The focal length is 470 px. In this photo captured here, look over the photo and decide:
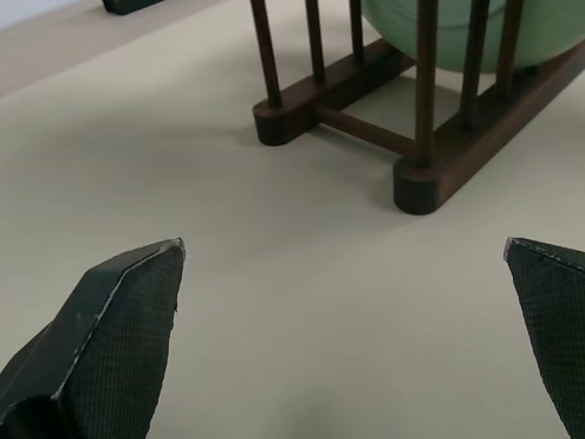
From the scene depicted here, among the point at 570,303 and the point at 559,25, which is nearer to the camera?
the point at 570,303

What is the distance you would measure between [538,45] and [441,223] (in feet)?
0.380

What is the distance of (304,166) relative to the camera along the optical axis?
0.849 ft

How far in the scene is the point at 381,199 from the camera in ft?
0.751

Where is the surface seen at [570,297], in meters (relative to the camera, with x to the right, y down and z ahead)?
(0.047, 0.013, 0.078)

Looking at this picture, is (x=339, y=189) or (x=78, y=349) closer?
(x=78, y=349)

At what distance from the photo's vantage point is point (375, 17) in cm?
28.7

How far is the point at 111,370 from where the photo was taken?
0.221 feet

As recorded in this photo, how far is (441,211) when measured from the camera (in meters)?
0.217

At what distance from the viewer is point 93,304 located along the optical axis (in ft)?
0.222

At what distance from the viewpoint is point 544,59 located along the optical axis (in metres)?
0.255

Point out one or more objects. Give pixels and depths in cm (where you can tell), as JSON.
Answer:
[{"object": "rack", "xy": [313, 36], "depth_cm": 28.0}, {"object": "green plate", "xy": [453, 2]}]

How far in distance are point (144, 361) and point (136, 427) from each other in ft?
0.034

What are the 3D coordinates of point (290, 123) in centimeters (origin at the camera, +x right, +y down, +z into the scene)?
(-0.1, -5.7, 27.8)

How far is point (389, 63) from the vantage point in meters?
0.323

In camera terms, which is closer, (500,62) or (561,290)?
(561,290)

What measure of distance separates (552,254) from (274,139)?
0.684 feet

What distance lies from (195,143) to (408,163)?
0.137 meters
